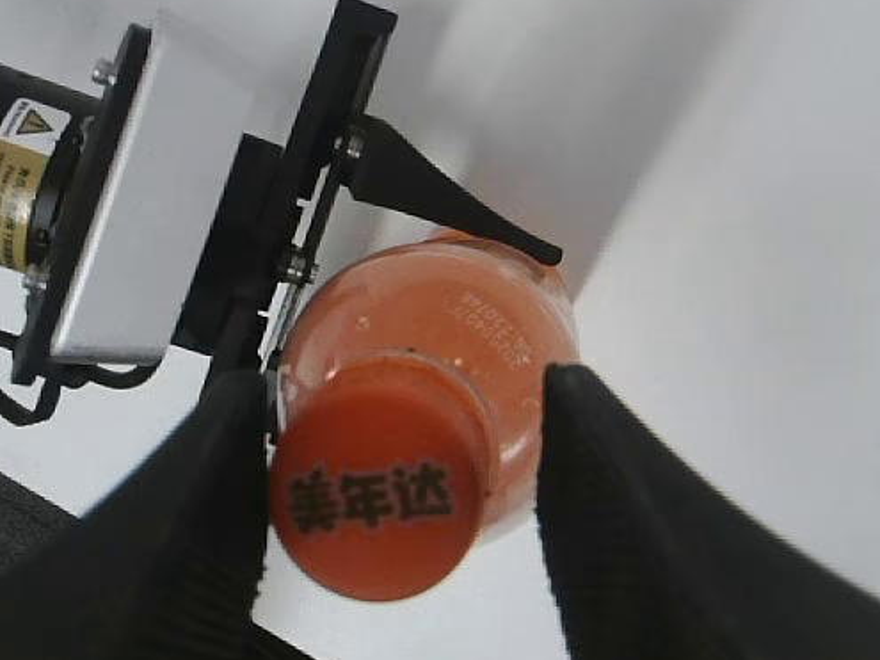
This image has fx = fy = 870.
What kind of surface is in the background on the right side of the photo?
A plain white or light grey surface
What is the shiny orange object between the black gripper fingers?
It is a drink bottle, seen from its capped end.
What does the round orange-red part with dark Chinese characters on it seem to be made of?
It seems to be made of plastic.
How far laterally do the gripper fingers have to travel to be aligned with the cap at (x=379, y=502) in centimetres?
0.4cm to the left
